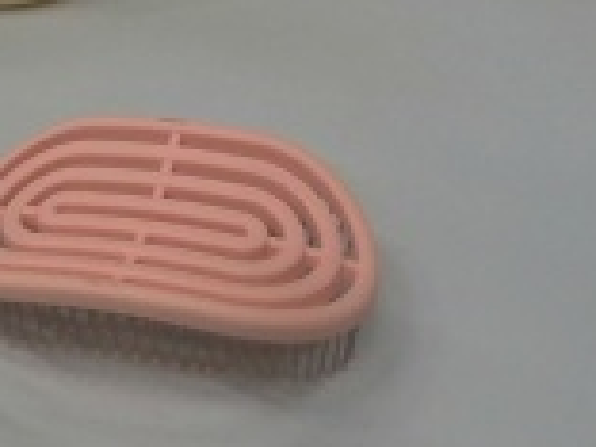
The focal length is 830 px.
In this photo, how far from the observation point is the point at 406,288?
0.813ft

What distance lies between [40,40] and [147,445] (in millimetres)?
210

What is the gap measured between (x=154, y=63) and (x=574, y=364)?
19.7 centimetres

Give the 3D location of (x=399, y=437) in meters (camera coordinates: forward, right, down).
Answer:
(0.210, 0.023, 0.051)

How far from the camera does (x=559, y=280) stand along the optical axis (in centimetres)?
25.3

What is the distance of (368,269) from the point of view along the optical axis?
217 mm

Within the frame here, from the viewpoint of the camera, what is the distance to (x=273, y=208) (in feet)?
0.74

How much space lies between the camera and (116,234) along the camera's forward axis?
214 mm

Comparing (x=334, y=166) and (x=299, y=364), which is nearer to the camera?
(x=299, y=364)

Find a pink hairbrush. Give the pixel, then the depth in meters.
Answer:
(158, 238), 0.213 meters

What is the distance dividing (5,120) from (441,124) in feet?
0.53

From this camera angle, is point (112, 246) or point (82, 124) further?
point (82, 124)

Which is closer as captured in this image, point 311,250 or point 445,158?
point 311,250

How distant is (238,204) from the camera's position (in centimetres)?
22.6

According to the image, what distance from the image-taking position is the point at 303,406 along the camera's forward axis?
214 millimetres

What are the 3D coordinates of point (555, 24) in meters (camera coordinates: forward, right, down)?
(0.377, 0.113, -0.089)

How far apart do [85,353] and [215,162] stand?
6.3cm

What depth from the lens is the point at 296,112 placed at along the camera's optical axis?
313 mm
